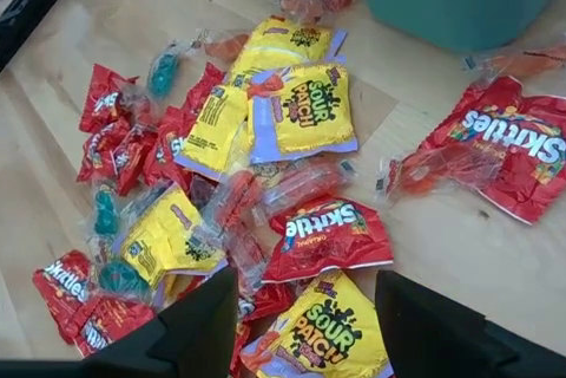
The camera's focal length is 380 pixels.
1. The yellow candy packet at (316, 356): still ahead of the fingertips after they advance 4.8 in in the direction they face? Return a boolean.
false
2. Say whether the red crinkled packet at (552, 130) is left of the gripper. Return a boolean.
false
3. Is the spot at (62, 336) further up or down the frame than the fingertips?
down
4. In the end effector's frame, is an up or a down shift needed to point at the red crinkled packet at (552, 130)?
up
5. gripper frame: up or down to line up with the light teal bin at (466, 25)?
up
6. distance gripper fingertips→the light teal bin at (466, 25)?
21.6 cm
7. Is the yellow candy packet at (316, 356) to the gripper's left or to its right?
right
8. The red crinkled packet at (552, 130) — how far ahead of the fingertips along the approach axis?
11.6 cm
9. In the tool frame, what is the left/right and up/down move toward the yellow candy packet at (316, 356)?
1.4 cm right, 9.2 cm down
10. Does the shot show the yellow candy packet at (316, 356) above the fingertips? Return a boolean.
false
